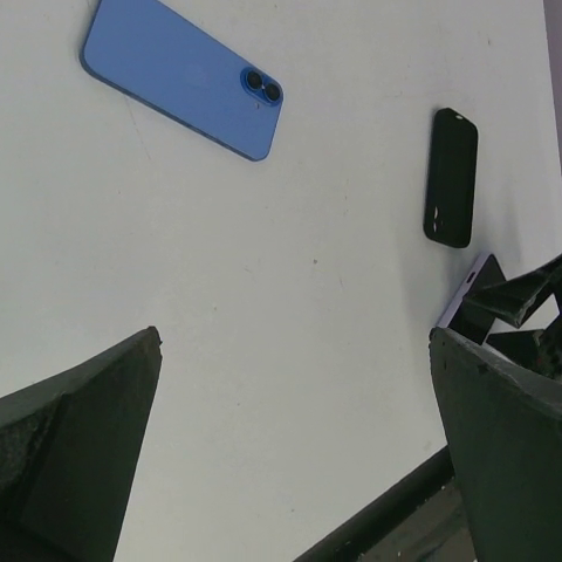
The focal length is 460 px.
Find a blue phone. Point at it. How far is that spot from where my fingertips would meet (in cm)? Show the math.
Where the fingertips would meet: pixel (293, 338), depth ≈ 14.9 cm
Blue phone: pixel (143, 49), depth ≈ 30.6 cm
Forward = object depth − fingertip depth = 30.6 − 14.9 = 15.7 cm
Right of the fingertips ≈ -10.3 cm
Down from the fingertips ≈ -17.6 cm
Straight-line distance = √(forward² + right² + down²) = √(15.7² + (-10.3)² + (-17.6)²) = 25.7 cm
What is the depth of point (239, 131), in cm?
35.2
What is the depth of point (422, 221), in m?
0.498
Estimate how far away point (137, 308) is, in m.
0.310
